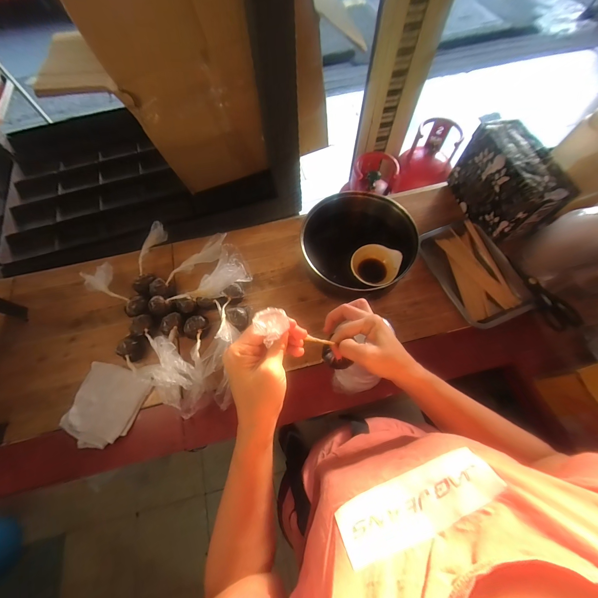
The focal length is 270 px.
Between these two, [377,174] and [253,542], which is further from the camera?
[377,174]

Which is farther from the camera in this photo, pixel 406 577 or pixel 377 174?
pixel 377 174

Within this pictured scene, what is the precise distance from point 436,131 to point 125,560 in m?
2.284

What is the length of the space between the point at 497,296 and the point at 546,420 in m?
0.268

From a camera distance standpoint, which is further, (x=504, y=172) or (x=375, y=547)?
(x=504, y=172)

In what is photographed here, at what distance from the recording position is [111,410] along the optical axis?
544 millimetres

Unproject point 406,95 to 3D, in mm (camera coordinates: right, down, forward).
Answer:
(454, -860, 1143)

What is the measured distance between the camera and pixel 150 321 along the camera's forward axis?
0.602 metres

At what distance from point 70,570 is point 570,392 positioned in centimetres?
174.7

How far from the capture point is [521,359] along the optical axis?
635 mm

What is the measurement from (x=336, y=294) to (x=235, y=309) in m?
0.233

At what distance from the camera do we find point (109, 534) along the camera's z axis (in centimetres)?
110.8

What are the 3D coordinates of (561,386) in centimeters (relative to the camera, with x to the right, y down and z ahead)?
(48.5, 16.1, 50.0)

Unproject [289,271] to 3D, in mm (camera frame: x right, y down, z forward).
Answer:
(-24, -69, 673)

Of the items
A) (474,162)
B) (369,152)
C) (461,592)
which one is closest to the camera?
(461,592)

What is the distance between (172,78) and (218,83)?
97 millimetres

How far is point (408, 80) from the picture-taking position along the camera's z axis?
108.5 centimetres

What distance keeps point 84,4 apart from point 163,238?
42.9 centimetres

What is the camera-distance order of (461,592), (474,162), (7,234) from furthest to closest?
(7,234), (474,162), (461,592)

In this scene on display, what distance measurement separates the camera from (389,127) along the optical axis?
129.7cm

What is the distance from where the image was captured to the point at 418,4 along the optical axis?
2.989 ft

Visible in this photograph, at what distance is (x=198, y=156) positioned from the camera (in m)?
0.739

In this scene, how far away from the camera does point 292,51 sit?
1.576 ft
